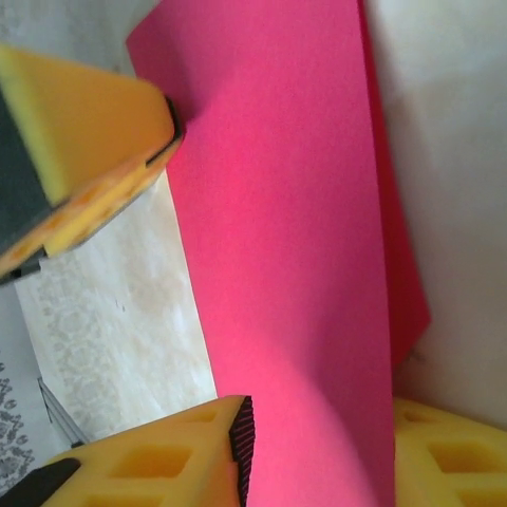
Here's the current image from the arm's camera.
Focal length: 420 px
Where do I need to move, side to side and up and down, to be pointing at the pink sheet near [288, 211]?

left: 1 cm, up: 4 cm

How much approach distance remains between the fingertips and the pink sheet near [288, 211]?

3 cm

